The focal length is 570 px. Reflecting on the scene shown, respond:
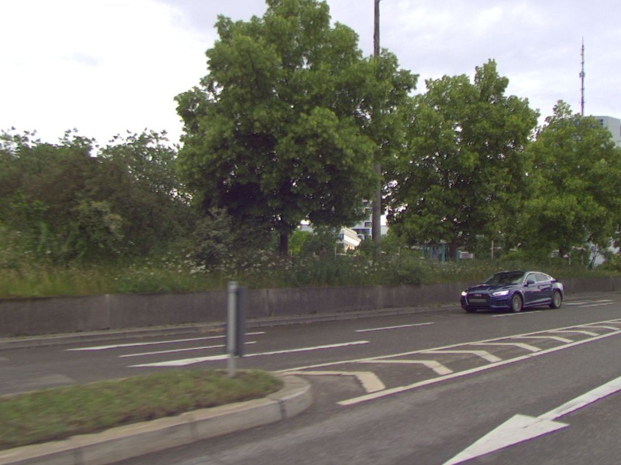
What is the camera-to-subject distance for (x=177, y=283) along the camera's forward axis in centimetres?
1522

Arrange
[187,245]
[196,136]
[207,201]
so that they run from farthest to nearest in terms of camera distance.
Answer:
[207,201] → [196,136] → [187,245]

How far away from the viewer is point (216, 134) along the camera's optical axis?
1709cm

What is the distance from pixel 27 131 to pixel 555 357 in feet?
64.1

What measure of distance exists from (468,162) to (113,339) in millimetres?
16841

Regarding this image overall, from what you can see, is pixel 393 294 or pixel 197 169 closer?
pixel 197 169

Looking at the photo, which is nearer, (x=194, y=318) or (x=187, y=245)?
(x=194, y=318)

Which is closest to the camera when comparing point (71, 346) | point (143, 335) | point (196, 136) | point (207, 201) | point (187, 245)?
point (71, 346)

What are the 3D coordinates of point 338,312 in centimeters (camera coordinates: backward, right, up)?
(-1816, 85, -246)

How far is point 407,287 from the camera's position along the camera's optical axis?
21.3m

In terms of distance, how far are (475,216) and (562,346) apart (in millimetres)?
16171

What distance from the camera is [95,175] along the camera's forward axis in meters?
16.4

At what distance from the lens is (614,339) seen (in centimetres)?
1122

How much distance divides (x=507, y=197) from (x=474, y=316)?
375 inches

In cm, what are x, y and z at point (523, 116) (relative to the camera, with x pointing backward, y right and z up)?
(-2465, 878, 462)

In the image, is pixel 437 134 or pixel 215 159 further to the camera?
pixel 437 134

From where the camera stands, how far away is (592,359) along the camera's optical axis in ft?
29.3

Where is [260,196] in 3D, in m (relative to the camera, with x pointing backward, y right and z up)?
(-18.95, -1.69, 1.16)

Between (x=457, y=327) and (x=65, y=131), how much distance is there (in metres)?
17.6

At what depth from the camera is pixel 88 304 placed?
1323 centimetres

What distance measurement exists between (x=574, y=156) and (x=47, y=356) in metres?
31.1

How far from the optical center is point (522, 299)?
19.3m

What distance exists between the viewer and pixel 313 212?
19.3 m
